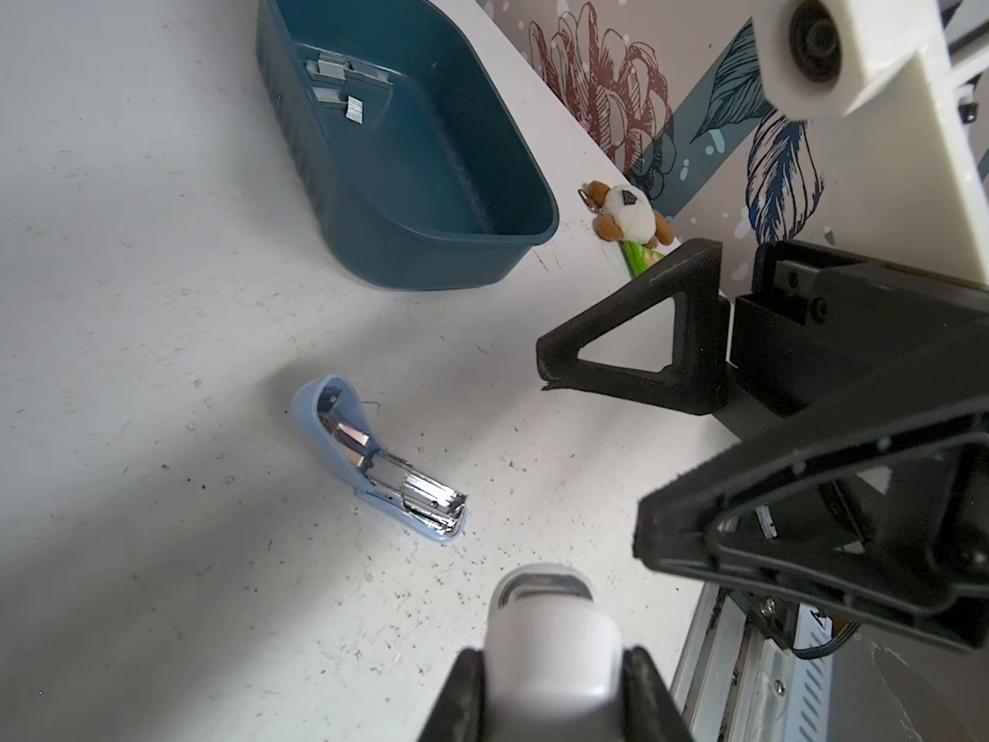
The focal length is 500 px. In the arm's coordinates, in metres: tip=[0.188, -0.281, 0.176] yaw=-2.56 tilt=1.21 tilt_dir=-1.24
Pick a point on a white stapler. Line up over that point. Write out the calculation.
White stapler: pixel (550, 645)
Where the gripper would land: (545, 675)
Offset right in the image ≈ -0.009 m
Offset up in the image ≈ 0.001 m
Image right, in the arm's axes = (cos(yaw), sin(yaw)) = (cos(-2.56), sin(-2.56)) = (-0.836, -0.549)
Image up, in the arm's axes = (-sin(yaw), cos(yaw)) = (0.549, -0.836)
Move = offset right * image right + offset up * image up = -0.009 * (-0.836, -0.549) + 0.001 * (0.549, -0.836) = (0.008, 0.004) m
New position = tip + move = (0.188, -0.281) + (0.008, 0.004) = (0.196, -0.277) m
Distance to move = sqrt(0.008^2 + 0.004^2) = 0.009 m
Lined up to begin with (within 0.02 m)? 0.009 < 0.02, so yes
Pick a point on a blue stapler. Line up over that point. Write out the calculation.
Blue stapler: pixel (371, 463)
Where the gripper would land: (545, 675)
Offset right in the image ≈ -0.010 m
Offset up in the image ≈ 0.111 m
Image right, in the arm's axes = (cos(yaw), sin(yaw)) = (cos(-2.56), sin(-2.56)) = (-0.836, -0.549)
Image up, in the arm's axes = (-sin(yaw), cos(yaw)) = (0.549, -0.836)
Move = offset right * image right + offset up * image up = -0.010 * (-0.836, -0.549) + 0.111 * (0.549, -0.836) = (0.069, -0.087) m
New position = tip + move = (0.188, -0.281) + (0.069, -0.087) = (0.257, -0.368) m
Distance to move = sqrt(0.069^2 + (-0.087)^2) = 0.111 m
Lined up to begin with (within 0.02 m)? 0.111 >= 0.02, so no
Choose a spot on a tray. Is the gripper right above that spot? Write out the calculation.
Tray: pixel (380, 243)
Where the gripper would land: (545, 675)
Offset right in the image ≈ -0.038 m
Offset up in the image ≈ 0.221 m
Image right, in the arm's axes = (cos(yaw), sin(yaw)) = (cos(-2.56), sin(-2.56)) = (-0.836, -0.549)
Image up, in the arm's axes = (-sin(yaw), cos(yaw)) = (0.549, -0.836)
Move = offset right * image right + offset up * image up = -0.038 * (-0.836, -0.549) + 0.221 * (0.549, -0.836) = (0.153, -0.164) m
New position = tip + move = (0.188, -0.281) + (0.153, -0.164) = (0.341, -0.445) m
Distance to move = sqrt(0.153^2 + (-0.164)^2) = 0.224 m
Lined up (within 0.02 m)? 0.224 >= 0.02, so no
